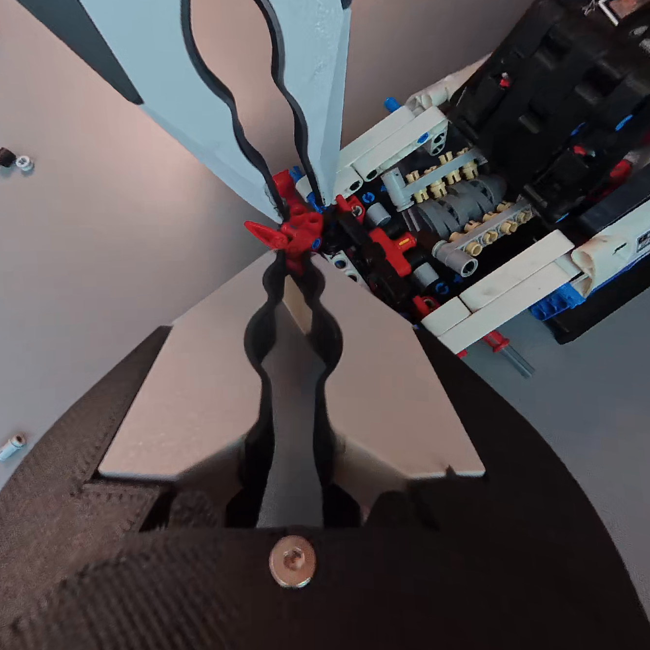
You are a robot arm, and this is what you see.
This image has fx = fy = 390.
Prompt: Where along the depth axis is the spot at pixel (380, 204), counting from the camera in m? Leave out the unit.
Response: 0.16

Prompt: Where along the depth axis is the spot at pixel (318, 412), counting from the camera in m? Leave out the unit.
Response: 0.08

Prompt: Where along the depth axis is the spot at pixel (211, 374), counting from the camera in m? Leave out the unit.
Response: 0.08

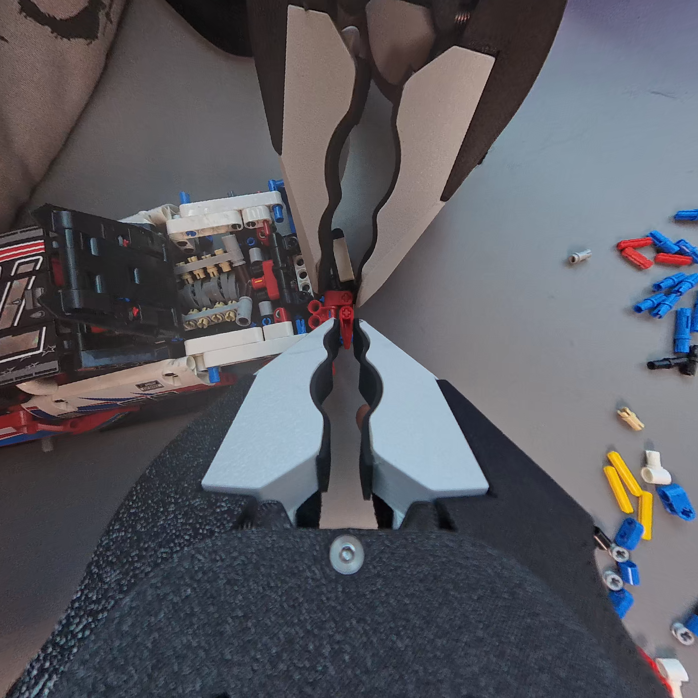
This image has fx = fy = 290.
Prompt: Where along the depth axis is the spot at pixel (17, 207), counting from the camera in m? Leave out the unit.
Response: 0.22

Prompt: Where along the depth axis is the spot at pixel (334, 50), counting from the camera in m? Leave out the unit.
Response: 0.09

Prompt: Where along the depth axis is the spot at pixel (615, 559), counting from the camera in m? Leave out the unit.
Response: 0.15

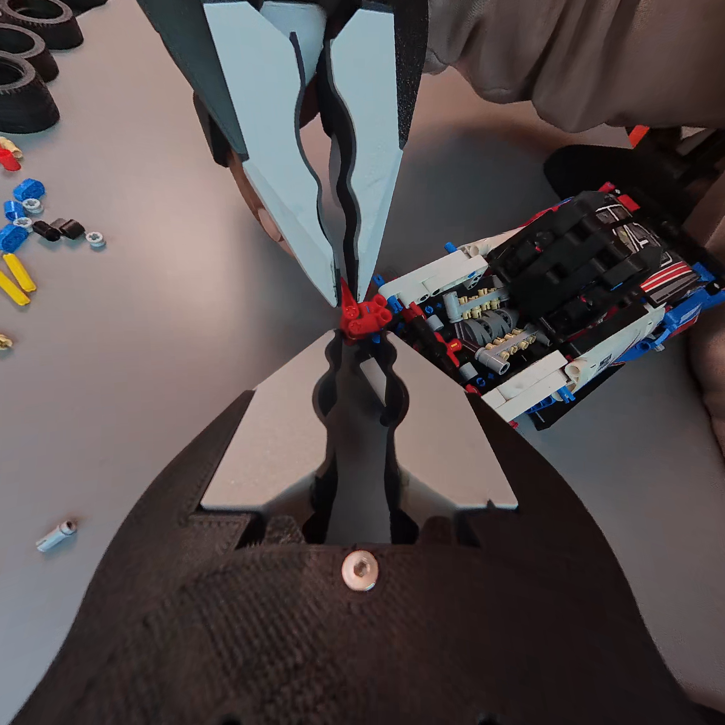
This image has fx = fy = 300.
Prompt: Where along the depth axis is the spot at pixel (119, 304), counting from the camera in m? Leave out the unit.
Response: 0.16

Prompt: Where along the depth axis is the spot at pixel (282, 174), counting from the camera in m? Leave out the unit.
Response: 0.11

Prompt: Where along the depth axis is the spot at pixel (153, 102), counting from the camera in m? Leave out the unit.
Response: 0.23

